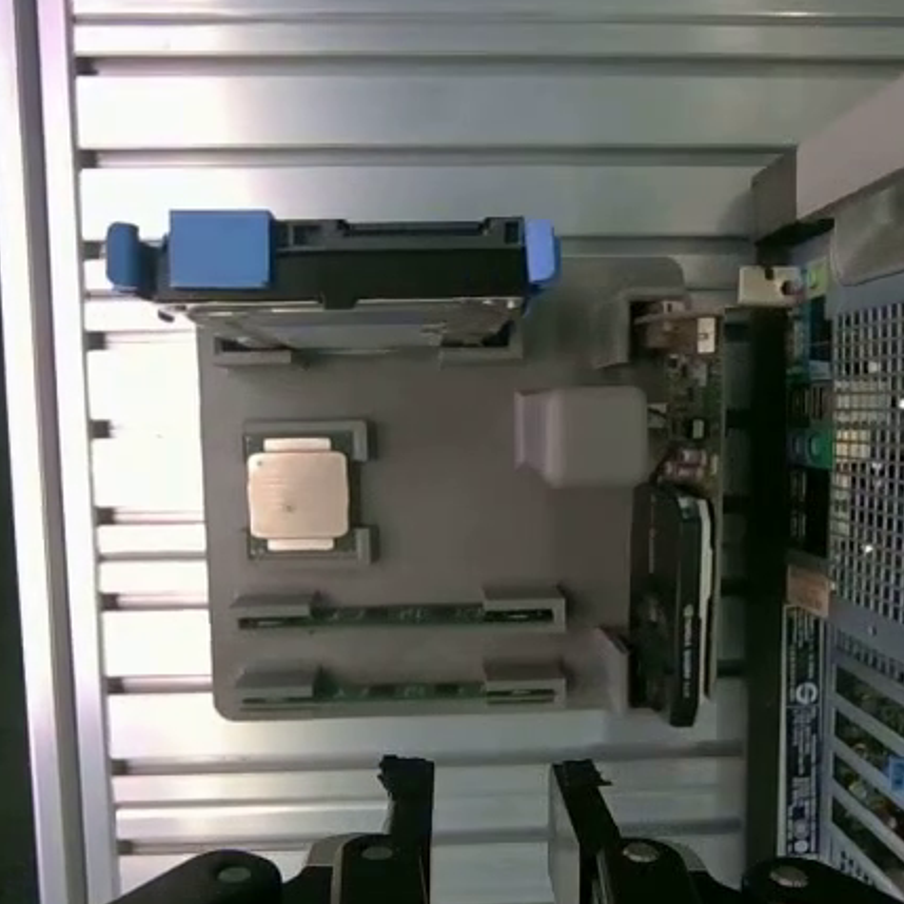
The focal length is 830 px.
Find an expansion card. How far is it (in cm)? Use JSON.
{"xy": [675, 597], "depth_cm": 31.2}
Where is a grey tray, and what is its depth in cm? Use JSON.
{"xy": [456, 517], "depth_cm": 37.5}
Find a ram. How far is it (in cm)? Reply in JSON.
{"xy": [401, 692], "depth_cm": 37.4}
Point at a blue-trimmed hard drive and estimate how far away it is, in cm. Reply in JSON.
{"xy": [333, 283], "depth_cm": 22.0}
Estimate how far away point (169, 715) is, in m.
0.39
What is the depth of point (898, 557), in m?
0.29
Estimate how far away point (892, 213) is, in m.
0.29
